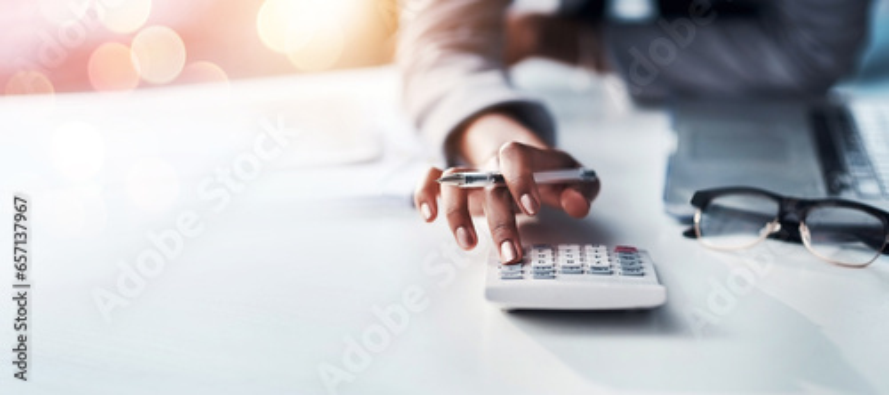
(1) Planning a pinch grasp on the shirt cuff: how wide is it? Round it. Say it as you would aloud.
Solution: ten centimetres
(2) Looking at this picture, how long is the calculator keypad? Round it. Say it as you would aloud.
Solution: nine centimetres
